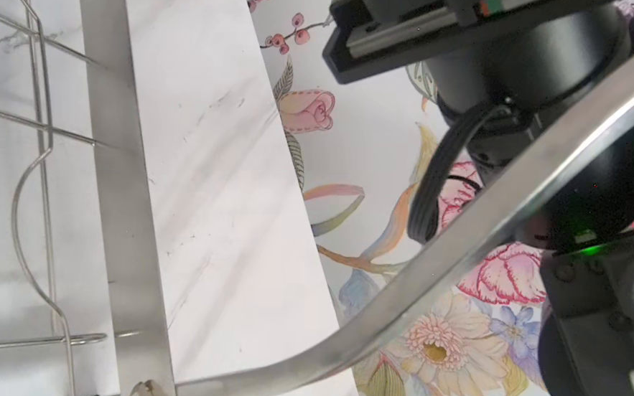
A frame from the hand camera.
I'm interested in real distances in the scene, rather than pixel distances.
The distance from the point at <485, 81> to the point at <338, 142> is 0.391 m.
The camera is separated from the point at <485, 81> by 0.177 m.
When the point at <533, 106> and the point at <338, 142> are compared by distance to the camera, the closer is the point at <533, 106>.
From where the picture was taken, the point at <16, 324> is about 0.188 m away.
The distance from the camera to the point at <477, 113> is 0.183 m.
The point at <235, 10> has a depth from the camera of 0.475 m.
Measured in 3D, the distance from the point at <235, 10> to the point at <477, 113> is 0.351 m.
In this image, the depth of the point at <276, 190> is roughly 0.447 m.
